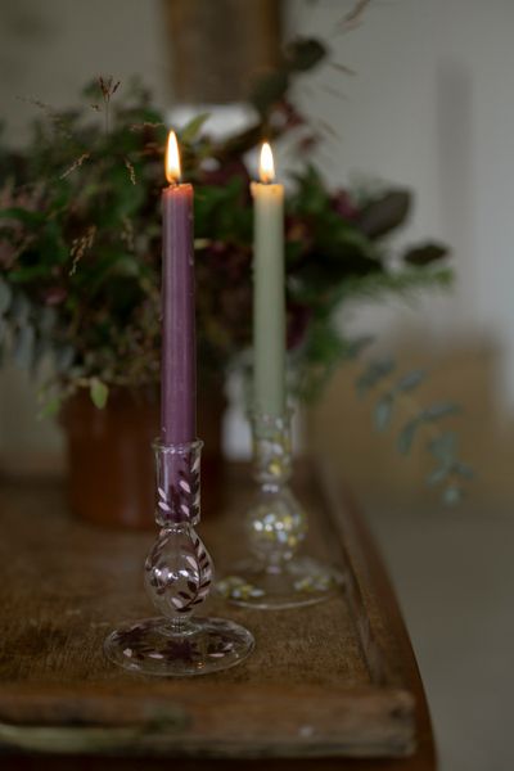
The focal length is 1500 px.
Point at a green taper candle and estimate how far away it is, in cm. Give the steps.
Pixel: (267, 289)
Edges: (265, 143), (273, 415)
Span in the image = sqrt((273 - 265)^2 + (415 - 143)^2) = 272 px
Real span: about 20.3 cm
Distance = focal length * real span / span in the image = 1500 * 20.3 / 272 = 111.9 cm
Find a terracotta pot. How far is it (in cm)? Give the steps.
Pixel: (131, 456)
Edges: (68, 467), (220, 443)
Span in the image = sqrt((220 - 68)^2 + (467 - 443)^2) = 154 px
Real span: about 13.3 cm
Distance = focal length * real span / span in the image = 1500 * 13.3 / 154 = 129.5 cm
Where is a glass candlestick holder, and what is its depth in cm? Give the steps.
Pixel: (179, 585)
Edges: (179, 446), (179, 675)
Span in the image = 675 - 446 = 229 px
Real span: about 15.1 cm
Distance = focal length * real span / span in the image = 1500 * 15.1 / 229 = 98.9 cm
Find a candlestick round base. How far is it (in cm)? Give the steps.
Pixel: (179, 646)
Edges: (104, 649), (253, 644)
Span in the image = sqrt((253 - 104)^2 + (649 - 644)^2) = 149 px
Real span: about 10.0 cm
Distance = focal length * real span / span in the image = 1500 * 10.0 / 149 = 100.7 cm
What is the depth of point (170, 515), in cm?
98.8
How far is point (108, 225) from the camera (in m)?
1.158
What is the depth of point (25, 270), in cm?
113.5
